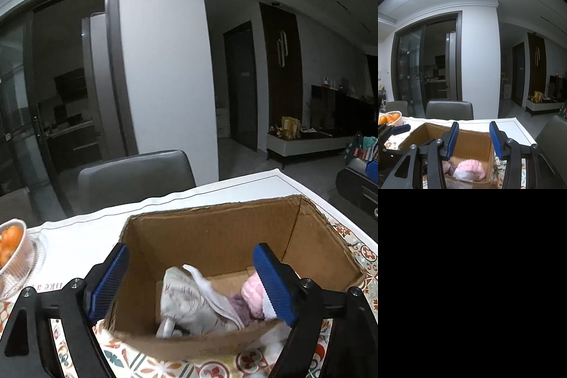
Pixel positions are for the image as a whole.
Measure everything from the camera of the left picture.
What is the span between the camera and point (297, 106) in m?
2.232

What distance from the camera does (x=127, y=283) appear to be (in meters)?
0.170

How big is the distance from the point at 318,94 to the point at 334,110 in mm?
520

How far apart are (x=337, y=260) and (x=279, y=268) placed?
133mm

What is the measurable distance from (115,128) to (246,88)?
225.8 centimetres

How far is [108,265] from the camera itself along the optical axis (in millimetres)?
88

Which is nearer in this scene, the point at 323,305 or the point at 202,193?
the point at 323,305

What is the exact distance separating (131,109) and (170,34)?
1.942 feet

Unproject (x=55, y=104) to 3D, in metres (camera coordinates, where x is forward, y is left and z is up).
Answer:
(2.538, 2.402, 1.538)

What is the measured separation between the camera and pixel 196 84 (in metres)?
1.164

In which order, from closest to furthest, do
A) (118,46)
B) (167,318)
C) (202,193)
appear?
(167,318)
(202,193)
(118,46)

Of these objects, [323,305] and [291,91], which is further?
[291,91]

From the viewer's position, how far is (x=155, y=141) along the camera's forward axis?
128.4 cm

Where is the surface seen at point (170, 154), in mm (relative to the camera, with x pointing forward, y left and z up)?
(567, 57, 105)

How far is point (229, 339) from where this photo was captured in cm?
10.6

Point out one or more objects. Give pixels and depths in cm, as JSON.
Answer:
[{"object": "crumpled white cloth", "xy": [194, 297], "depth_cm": 16.5}, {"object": "cardboard box", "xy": [215, 232], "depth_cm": 23.9}]

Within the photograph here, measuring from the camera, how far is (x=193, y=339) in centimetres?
9.9

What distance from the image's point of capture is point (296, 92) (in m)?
2.123
